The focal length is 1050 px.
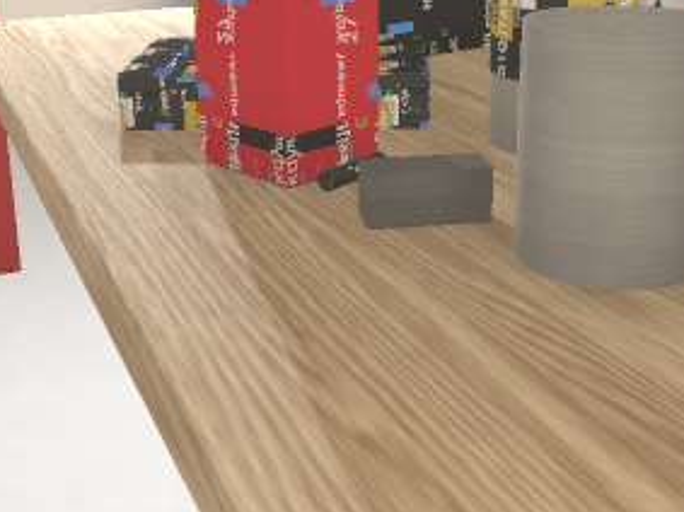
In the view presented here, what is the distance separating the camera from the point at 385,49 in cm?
66.8

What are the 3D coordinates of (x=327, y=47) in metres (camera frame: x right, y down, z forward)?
(-0.007, -0.101, 0.502)

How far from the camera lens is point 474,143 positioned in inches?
22.94

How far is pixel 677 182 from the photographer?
38.2cm

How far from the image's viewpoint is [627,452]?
0.963 ft

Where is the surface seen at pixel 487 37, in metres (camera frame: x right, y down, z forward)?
(0.119, -0.180, 0.854)

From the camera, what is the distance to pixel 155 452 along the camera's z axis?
57.96 inches

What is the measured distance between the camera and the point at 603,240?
15.31 inches

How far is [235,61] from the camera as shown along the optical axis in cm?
51.3

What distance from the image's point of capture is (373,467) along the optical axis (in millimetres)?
287

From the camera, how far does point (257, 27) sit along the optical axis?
0.49 m
